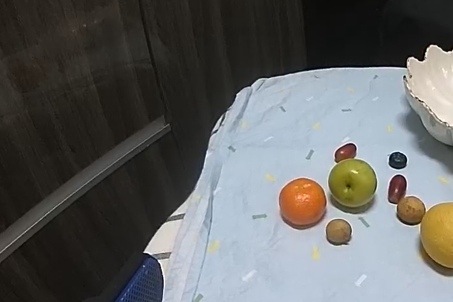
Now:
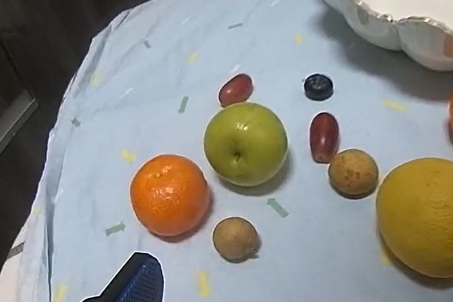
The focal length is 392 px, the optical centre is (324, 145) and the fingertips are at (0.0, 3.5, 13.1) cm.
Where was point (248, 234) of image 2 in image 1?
[348, 229]
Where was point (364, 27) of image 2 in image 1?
[432, 127]
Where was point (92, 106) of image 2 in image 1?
[243, 141]
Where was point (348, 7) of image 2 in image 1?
[424, 113]
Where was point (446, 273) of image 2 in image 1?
[452, 264]
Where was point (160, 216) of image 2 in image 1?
[299, 210]
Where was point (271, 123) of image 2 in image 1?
[370, 173]
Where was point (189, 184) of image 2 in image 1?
[318, 197]
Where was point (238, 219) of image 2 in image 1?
[343, 220]
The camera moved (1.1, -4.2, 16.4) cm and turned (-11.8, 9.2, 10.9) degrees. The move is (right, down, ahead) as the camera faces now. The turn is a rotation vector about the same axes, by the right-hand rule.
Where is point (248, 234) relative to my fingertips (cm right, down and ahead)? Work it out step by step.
Match in image 1: (348, 229)
Lens distortion: small
Without the rotation = (348, 229) rotated by (11.8, -9.2, -10.9) degrees = (293, 147)
Parallax in y = 147 - 234 = -87 px
Pixels from centre = 147 - 145 = 2 px
Depth = (focal length * move down - pixels from centre * move ahead) / parallax = (392 * (-4.2) - 2 * 16.4) / (-87) = (-1646.4 - 32.8) / (-87) = -1679.2 / (-87) = 19.3 cm
Right of the camera = (x - centre x) * depth / focal length = (248 - 324) * 19.3 / 392 = -3.7 cm
Down from the camera = (y - centre y) * depth / focal length = (234 - 145) * 19.3 / 392 = 4.4 cm
Offset = (right, down, depth) - fingertips = (-3.7, 4.4, 19.3) - (0.0, 3.5, 13.1) = (-3.7, 0.9, 6.2) cm
Would closing now pinch that exact spot? no
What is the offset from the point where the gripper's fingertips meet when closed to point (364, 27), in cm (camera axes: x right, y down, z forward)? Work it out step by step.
Match in image 1: (432, 127)
Lens distortion: small
Without the rotation = (432, 127) rotated by (11.8, -9.2, -10.9) degrees = (356, 32)
Parallax in x = 356 - 364 = -8 px, too small to triangulate
Depth by eye ~ 26.4 cm
Right of the camera ~ 2.8 cm
Down from the camera ~ -8.3 cm
Offset = (right, down, depth) - fingertips = (2.8, -8.3, 26.4) - (0.0, 3.5, 13.1) = (2.8, -11.8, 13.3) cm
Would closing now pinch that exact spot? no
